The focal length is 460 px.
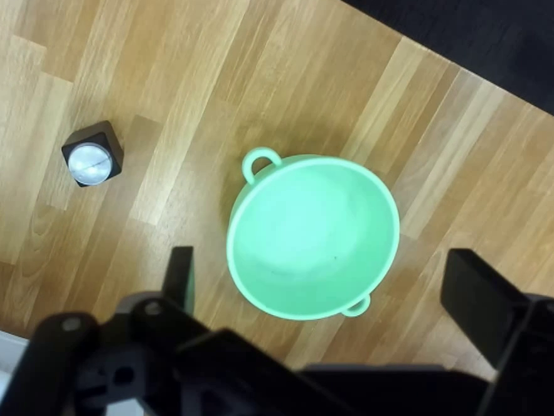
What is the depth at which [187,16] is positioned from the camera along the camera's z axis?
373mm

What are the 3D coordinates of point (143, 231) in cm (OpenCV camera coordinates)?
(-12.7, 2.3, 43.1)

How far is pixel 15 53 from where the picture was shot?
35.2 cm

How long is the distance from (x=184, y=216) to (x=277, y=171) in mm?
111

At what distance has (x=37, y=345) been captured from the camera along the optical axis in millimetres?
94

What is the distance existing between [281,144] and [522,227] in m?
0.29

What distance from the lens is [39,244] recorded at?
16.20 inches

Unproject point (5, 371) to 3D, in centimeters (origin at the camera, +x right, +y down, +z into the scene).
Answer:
(-20.4, 12.3, 33.0)

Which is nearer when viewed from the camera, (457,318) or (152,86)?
(457,318)

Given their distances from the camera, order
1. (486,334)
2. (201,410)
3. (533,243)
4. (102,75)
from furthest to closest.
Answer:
1. (533,243)
2. (102,75)
3. (486,334)
4. (201,410)

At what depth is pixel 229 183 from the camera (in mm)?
432

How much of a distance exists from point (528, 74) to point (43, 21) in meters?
1.26

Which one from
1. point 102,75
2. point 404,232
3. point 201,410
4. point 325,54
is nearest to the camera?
point 201,410

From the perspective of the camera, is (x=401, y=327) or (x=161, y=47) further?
(x=401, y=327)

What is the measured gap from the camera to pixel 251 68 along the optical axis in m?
0.40

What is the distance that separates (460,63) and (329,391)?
1.29m

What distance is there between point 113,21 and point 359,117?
231mm

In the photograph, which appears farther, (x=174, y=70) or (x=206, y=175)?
(x=206, y=175)

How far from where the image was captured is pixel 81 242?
420 millimetres

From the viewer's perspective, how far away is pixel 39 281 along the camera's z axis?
424 mm

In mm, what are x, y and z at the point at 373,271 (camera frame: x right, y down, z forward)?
(90, 60, 445)

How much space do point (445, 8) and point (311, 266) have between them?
95.5cm

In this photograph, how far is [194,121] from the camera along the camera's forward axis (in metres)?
0.40
